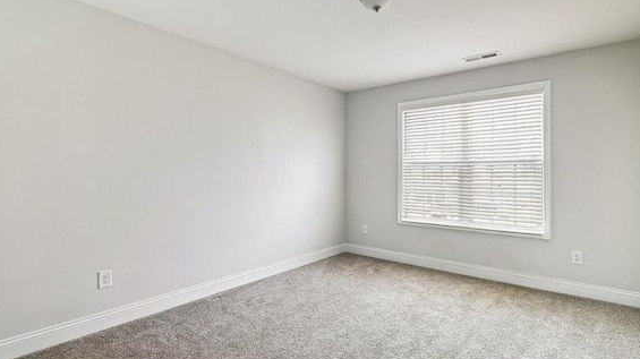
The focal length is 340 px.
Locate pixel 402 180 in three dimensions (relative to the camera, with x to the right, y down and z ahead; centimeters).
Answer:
(109, 1, 449)

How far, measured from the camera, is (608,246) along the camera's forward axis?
312cm

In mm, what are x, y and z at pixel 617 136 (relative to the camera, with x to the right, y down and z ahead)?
(2671, -387, 3045)

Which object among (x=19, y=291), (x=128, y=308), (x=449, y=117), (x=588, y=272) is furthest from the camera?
(x=449, y=117)

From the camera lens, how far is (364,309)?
2.95m

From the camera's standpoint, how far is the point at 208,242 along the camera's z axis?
10.8 ft

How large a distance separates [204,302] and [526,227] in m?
3.28

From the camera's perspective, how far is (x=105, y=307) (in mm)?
2589

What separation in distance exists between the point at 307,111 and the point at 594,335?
3488 millimetres

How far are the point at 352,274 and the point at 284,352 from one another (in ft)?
5.91

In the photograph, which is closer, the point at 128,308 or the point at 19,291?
the point at 19,291

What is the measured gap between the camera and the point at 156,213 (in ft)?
9.44

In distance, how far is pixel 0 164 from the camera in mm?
2115

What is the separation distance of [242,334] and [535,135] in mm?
3347

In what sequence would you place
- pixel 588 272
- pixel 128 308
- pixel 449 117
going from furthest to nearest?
pixel 449 117
pixel 588 272
pixel 128 308

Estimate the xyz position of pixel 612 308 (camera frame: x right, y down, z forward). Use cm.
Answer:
(252, 111, 296)

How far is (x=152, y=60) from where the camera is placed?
9.29ft

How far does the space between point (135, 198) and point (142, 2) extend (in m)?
1.46

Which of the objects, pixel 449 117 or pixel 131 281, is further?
pixel 449 117

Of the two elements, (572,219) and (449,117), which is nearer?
(572,219)

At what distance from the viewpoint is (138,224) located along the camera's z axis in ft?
9.07

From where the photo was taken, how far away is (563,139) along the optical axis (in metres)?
3.32

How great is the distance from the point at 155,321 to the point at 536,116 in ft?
13.2
